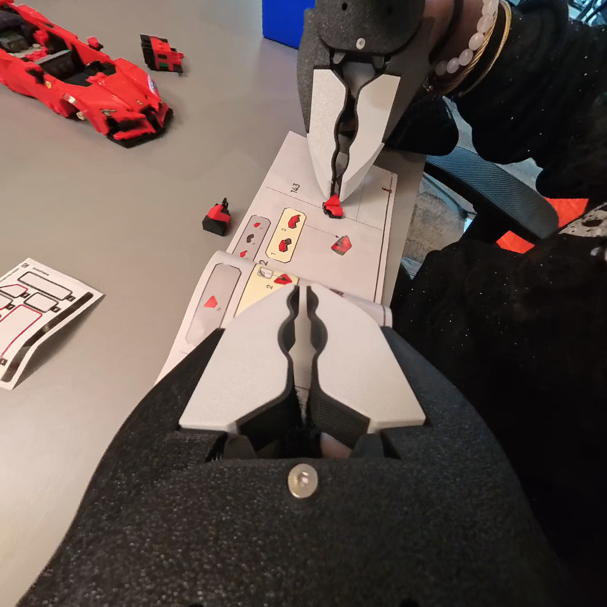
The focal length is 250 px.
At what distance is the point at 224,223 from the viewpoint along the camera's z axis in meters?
0.195

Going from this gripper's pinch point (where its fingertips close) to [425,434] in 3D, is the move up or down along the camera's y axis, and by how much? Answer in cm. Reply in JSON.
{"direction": "down", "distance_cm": 4.0}

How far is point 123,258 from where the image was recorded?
175 mm

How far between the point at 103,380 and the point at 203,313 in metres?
0.065

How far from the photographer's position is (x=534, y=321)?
0.617ft

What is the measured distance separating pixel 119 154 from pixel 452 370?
32.6 centimetres

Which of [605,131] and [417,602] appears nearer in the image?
[417,602]

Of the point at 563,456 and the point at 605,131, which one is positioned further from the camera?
the point at 605,131

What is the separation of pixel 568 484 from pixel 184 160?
346 mm

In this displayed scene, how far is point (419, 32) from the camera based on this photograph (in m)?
0.171

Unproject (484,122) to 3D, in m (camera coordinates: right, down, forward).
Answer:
(0.201, -0.201, 0.283)

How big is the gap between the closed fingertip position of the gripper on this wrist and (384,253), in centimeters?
11.6

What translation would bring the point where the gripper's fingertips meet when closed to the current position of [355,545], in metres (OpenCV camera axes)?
(0.009, 0.048, -0.102)

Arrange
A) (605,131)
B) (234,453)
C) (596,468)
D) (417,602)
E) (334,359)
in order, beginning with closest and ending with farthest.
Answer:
(417,602), (234,453), (334,359), (596,468), (605,131)

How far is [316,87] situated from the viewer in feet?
0.640

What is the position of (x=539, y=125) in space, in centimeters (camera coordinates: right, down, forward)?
(24.7, -18.6, 26.7)

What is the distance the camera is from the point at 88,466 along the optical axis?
127 mm

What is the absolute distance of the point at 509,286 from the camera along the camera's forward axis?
0.732 ft

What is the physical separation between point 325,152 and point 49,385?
24.3 cm

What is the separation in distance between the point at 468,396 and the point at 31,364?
0.929 ft

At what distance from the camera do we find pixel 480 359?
0.205 metres

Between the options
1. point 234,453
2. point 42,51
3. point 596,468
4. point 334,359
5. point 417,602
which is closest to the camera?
point 417,602

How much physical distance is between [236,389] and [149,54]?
1.152ft

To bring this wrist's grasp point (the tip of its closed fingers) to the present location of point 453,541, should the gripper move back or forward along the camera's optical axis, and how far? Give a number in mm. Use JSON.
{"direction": "back", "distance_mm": 102}

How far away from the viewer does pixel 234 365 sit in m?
0.080

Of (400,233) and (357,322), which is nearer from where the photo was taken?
(357,322)

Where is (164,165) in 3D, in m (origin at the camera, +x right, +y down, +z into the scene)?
(-0.118, -0.117, 0.216)
